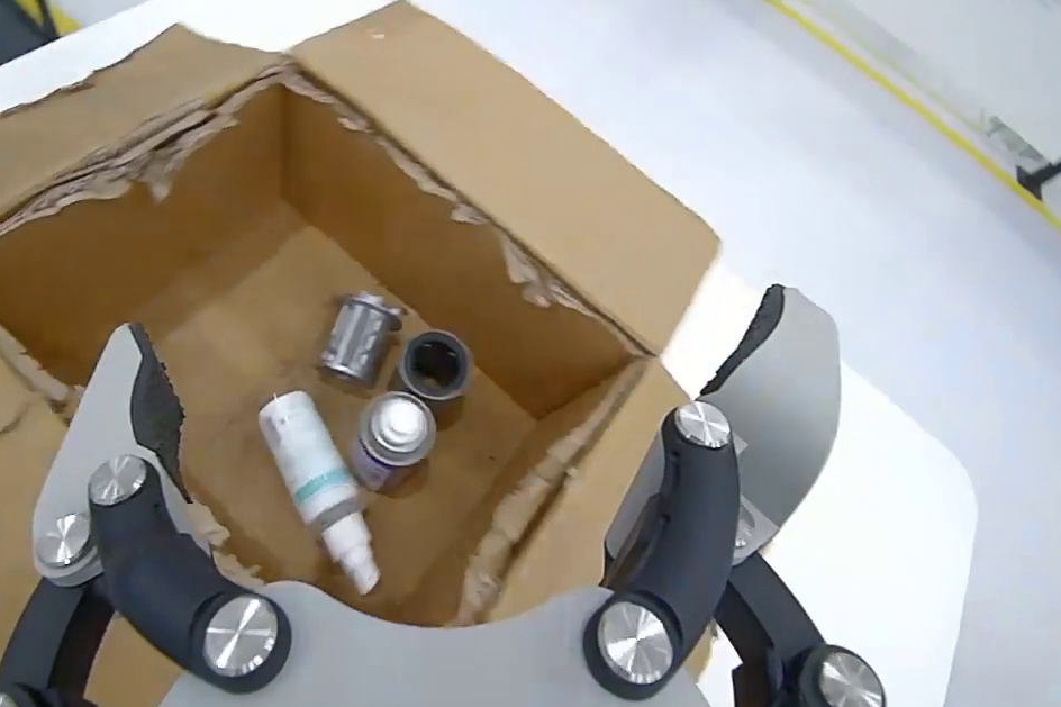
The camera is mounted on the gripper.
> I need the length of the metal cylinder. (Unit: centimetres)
6.2 centimetres
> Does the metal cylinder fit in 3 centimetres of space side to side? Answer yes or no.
No
